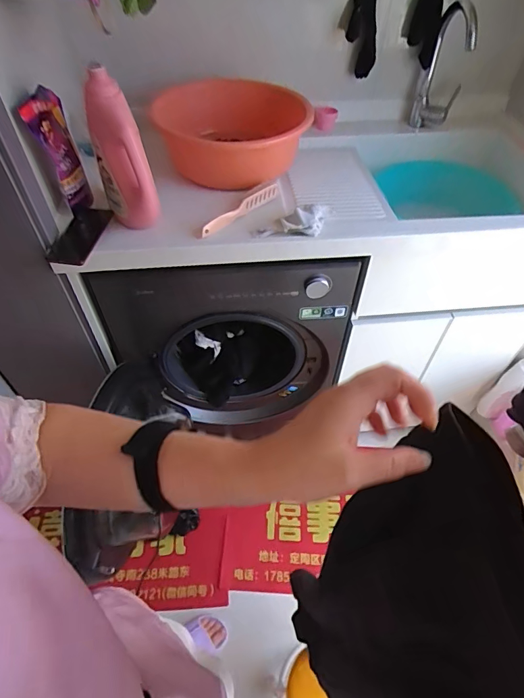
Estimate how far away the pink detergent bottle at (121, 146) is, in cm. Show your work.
Edges: (94, 64), (142, 229)
Physical size ≈ 30.4 cm
Size in the image = √((142 - 94)² + (229 - 64)²) = 172 px
Focal length ≈ 410 px
Depth = focal length · physical size / size in the image = 410 · 30.4 / 172 = 72.5 cm
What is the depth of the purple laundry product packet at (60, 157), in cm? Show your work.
Edges: (31, 94), (91, 205)
Physical size ≈ 23.6 cm
Size in the image = √((91 - 31)² + (205 - 94)²) = 126 px
Depth = focal length · physical size / size in the image = 410 · 23.6 / 126 = 76.8 cm
